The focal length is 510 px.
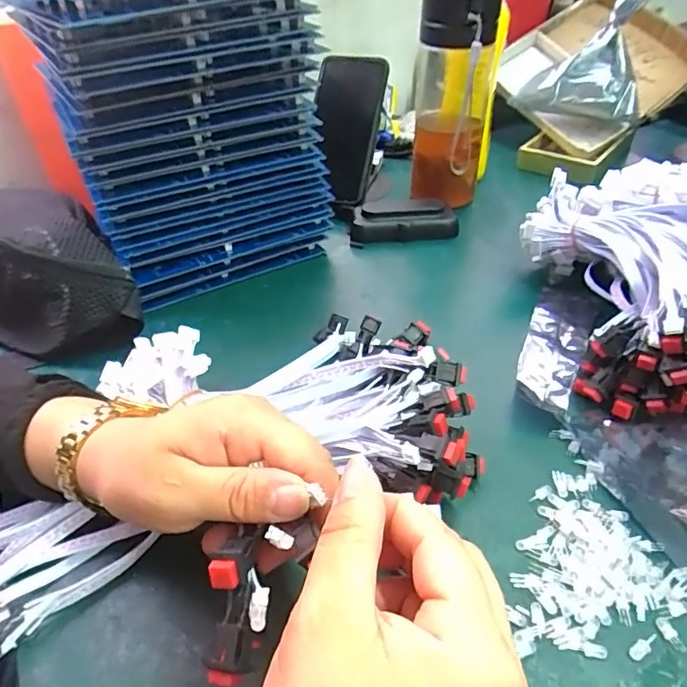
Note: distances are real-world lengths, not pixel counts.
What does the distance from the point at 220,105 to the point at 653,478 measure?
39.6 cm

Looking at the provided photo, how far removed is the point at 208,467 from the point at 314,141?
1.110 feet

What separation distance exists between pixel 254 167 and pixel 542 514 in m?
0.344

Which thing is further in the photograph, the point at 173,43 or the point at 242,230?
the point at 242,230

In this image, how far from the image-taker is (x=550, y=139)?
651 mm

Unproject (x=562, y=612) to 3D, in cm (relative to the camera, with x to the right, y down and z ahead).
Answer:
(10.4, 12.7, 24.0)

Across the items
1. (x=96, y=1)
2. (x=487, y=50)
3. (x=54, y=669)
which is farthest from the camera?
(x=487, y=50)

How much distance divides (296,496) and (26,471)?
6.11 inches

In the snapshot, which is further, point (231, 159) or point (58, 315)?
point (231, 159)

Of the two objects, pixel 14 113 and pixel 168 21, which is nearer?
pixel 168 21

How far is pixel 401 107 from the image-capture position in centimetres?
87.5

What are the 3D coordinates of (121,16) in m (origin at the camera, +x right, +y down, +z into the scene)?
(-0.139, -0.205, 0.319)

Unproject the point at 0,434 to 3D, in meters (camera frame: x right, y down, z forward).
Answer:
(-0.175, 0.046, 0.259)

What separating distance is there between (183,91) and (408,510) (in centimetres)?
34.8

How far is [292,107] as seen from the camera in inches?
16.82

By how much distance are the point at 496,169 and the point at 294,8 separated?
367 millimetres

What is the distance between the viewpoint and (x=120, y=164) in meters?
0.387

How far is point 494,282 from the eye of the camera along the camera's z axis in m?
0.459

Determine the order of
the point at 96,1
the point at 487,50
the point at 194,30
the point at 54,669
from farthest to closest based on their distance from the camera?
the point at 487,50 > the point at 194,30 > the point at 96,1 > the point at 54,669

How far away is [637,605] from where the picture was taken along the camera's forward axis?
24.2 centimetres

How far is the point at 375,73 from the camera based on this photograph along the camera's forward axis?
55.4 cm

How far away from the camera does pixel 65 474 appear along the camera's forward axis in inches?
9.47

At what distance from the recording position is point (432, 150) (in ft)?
1.789
